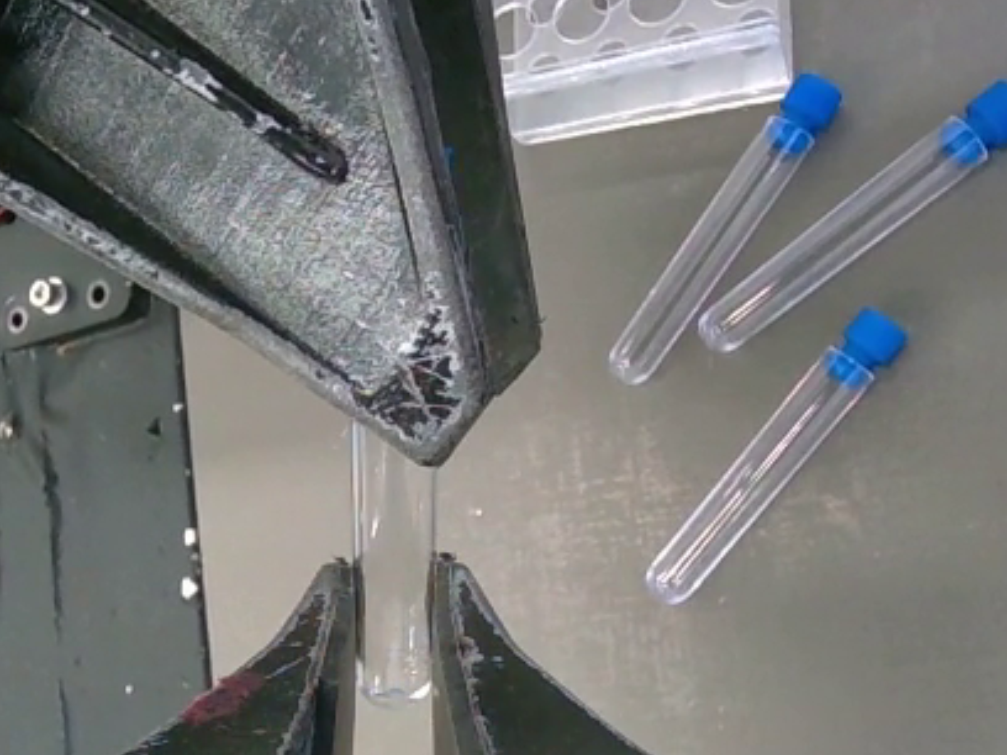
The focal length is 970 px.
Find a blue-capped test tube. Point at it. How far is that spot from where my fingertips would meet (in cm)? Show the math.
Where the fingertips would meet: at (399, 588), depth ≈ 14.9 cm
Blue-capped test tube: at (810, 104), depth ≈ 23.8 cm
Forward = object depth - fingertip depth = 23.8 - 14.9 = 8.9 cm
Right of the fingertips ≈ 9.9 cm
Down from the fingertips ≈ -10.7 cm
Straight-line distance = √(forward² + right² + down²) = √(8.9² + 9.9² + (-10.7)²) = 17.1 cm
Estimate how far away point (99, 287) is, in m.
0.341
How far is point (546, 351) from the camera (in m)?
0.275
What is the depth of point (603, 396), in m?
0.267
